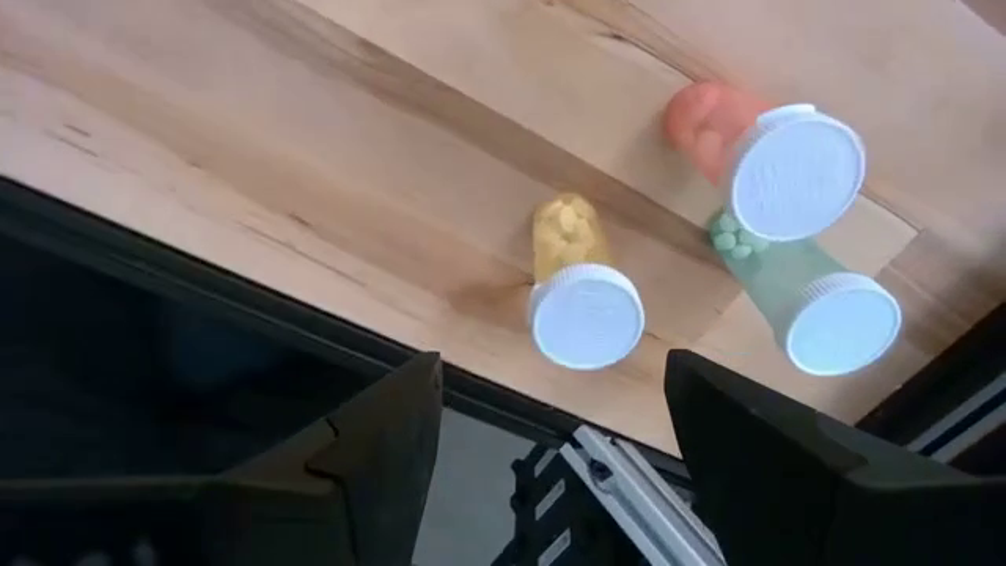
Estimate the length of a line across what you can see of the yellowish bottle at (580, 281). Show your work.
Actual size ~ 2.1 cm
Opposite edges: (530, 307), (612, 266)
Size in pixels = sqrt((612 - 530)**2 + (307 - 266)**2) = 92 px
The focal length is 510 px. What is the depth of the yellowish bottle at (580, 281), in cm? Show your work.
Distance from the camera = focal length * actual size / size in pixels = 510 * 2.1 / 92 = 11.6 cm
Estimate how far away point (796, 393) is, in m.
0.214
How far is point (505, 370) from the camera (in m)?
0.209
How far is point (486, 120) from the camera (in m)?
0.159
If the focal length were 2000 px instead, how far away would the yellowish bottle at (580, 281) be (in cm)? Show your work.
Distance from the camera = focal length * actual size / size in pixels = 2000 * 2.1 / 92 = 45.7 cm
